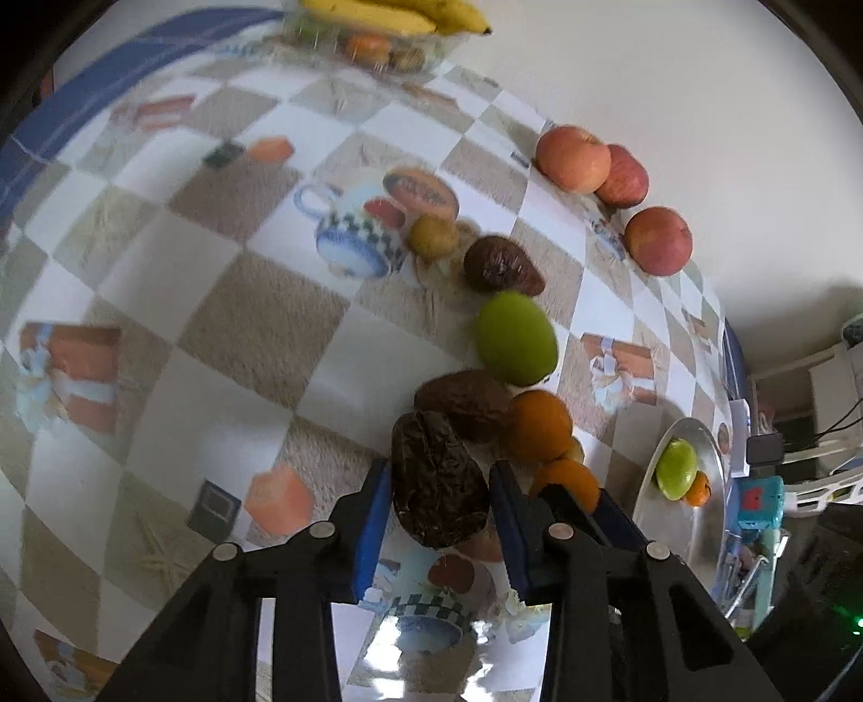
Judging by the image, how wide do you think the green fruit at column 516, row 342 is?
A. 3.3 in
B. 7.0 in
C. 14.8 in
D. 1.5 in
D.
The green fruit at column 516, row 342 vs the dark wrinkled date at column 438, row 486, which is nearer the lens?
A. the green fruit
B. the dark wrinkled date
B.
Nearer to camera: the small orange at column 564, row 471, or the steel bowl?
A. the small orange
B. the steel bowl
A.
